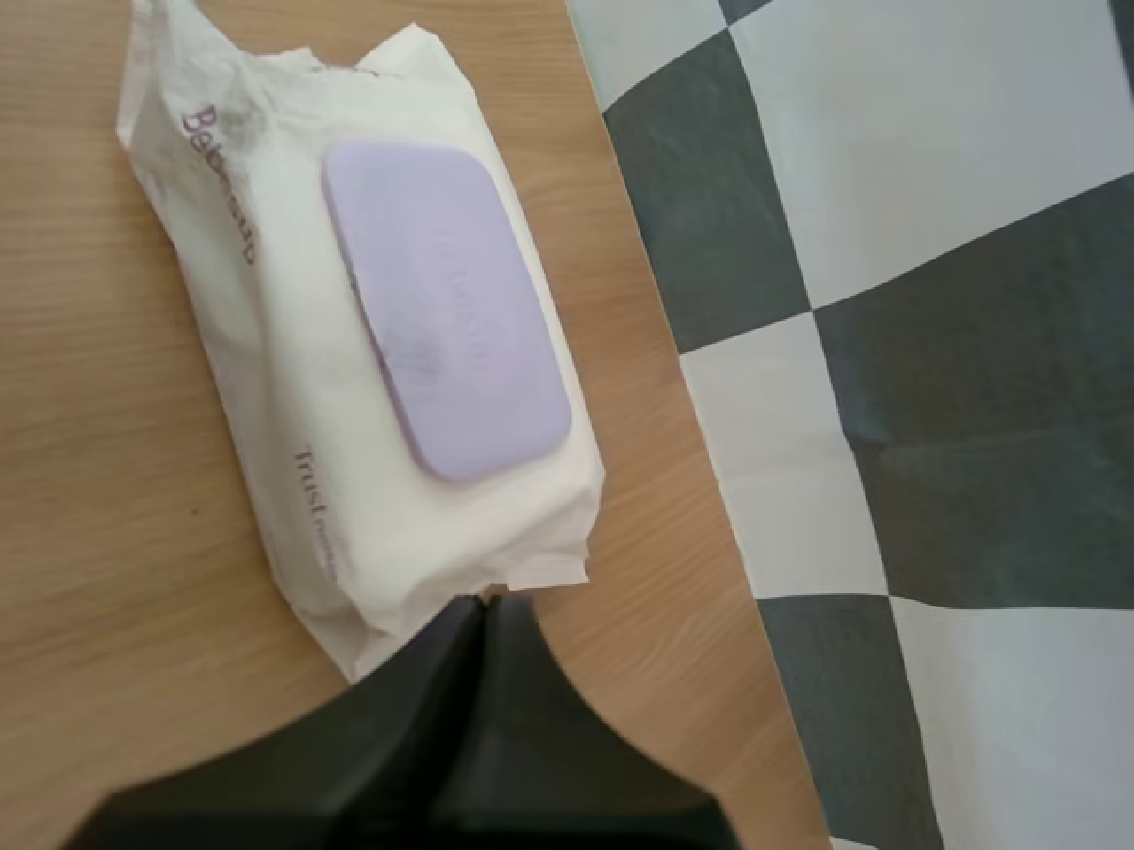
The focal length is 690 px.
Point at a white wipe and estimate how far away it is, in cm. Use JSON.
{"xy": [225, 131], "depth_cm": 19.2}
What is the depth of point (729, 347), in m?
0.394
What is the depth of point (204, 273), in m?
0.214
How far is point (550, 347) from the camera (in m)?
0.233
